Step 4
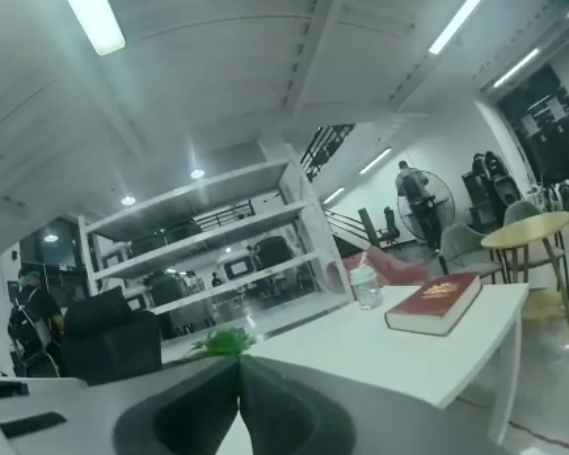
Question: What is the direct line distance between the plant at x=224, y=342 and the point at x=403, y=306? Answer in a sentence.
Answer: It's about 0.46 metres.

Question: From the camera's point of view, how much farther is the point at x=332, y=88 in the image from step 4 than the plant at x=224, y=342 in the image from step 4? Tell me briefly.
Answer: Roughly 2.15 metres.

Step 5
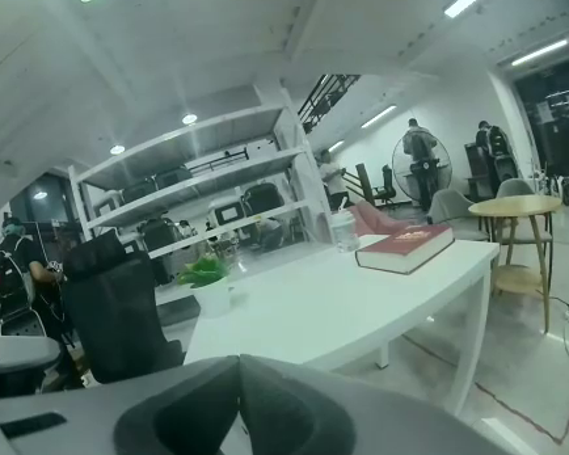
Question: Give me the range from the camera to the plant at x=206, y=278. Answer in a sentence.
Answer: It's about 0.46 metres away.

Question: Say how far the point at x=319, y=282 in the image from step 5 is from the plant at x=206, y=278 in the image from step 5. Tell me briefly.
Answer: Roughly 0.31 metres.

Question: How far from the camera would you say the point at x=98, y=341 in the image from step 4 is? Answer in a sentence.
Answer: It's 0.50 metres away.

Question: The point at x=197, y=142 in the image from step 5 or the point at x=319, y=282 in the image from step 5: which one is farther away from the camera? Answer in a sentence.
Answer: The point at x=197, y=142 in the image from step 5 is farther.

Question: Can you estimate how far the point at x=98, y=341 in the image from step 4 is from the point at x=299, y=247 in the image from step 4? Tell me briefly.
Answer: Estimated: 1.90 metres.

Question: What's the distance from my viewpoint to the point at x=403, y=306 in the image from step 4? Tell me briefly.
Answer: About 0.48 metres from the camera.

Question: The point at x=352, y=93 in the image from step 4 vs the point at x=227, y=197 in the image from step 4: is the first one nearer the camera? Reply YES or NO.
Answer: NO.

